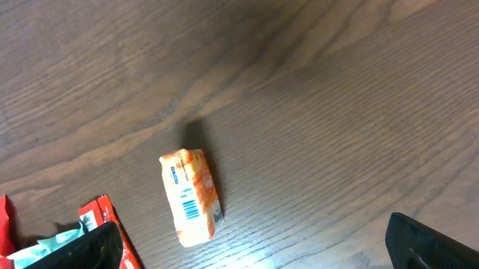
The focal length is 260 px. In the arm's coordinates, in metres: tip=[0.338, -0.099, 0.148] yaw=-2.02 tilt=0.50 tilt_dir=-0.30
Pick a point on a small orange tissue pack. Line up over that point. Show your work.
Small orange tissue pack: at (191, 194)
Where the gripper would land: (262, 191)
Error right in the image: about -0.053 m
Error up in the image: about 0.003 m
Image right, in the arm's axes = (cos(yaw), sin(yaw)) = (cos(-2.02), sin(-2.02)) = (-0.434, -0.901)
Image up, in the arm's axes = (-sin(yaw), cos(yaw)) = (0.901, -0.434)
Move = error right * image right + error up * image up = -0.053 * (-0.434, -0.901) + 0.003 * (0.901, -0.434) = (0.026, 0.046) m
Target = tip + move = (0.338, -0.099) + (0.026, 0.046) = (0.364, -0.053) m
Distance to move = sqrt(0.026^2 + 0.046^2) = 0.053 m
Lined up already (within 0.02 m)? 0.053 >= 0.02, so no
